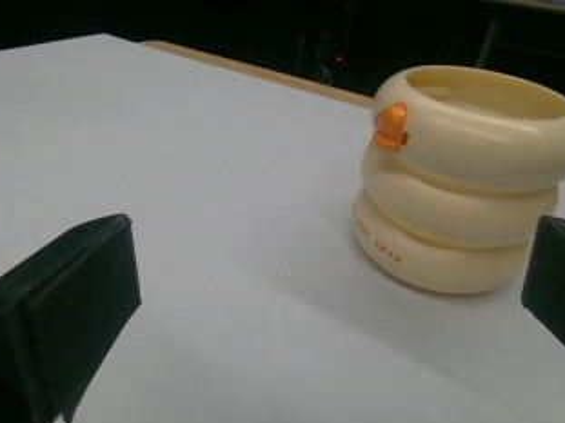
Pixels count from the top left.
How wide is the cream ringed duck-shaped cup, for grasping purposes?
Answer:
9.5 cm
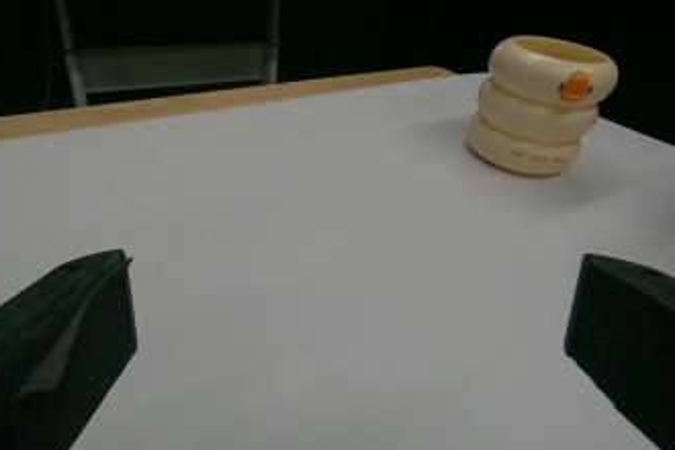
How wide is the holder, for grasping purposes?
Answer:
9.9 cm
